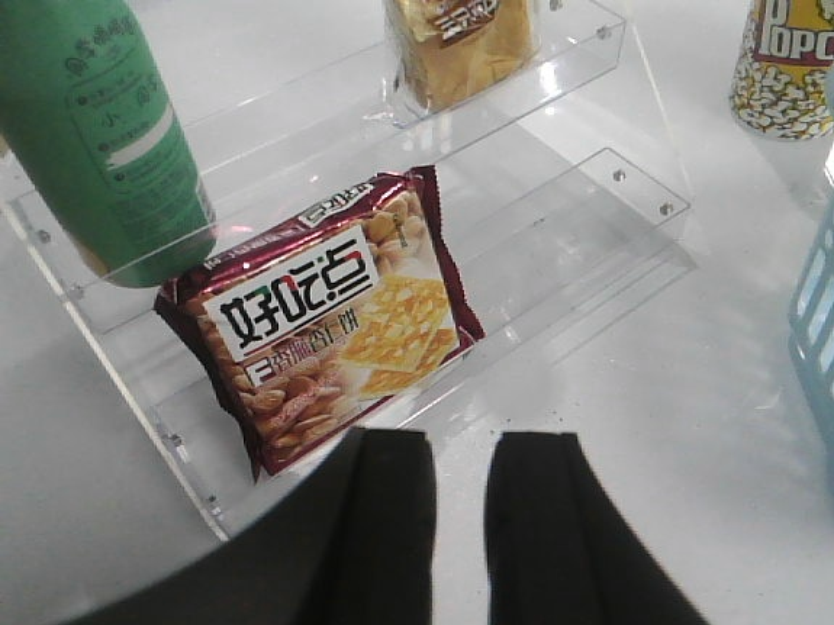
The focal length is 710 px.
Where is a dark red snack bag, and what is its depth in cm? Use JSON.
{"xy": [321, 318], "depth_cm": 33.8}
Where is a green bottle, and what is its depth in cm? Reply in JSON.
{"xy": [89, 122], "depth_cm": 27.0}
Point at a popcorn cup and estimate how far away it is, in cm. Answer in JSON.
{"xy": [791, 39], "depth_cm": 49.2}
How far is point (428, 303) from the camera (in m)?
0.377
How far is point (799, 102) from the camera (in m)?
0.526
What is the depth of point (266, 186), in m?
0.532
